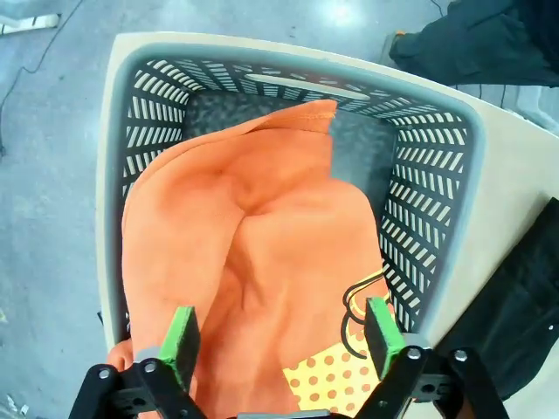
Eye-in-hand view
depth of the spot at pixel (x=92, y=112)
(in meters)
Answer:
1.085 m from the camera.
Give the depth of the grey lattice basket seen at (x=437, y=201) relative to the camera. (in meters)
Answer:
That's 0.207 m.
Say the depth of the spot at pixel (x=350, y=81). (in meters)
Answer:
The camera is 0.162 m from the spot at pixel (x=350, y=81).
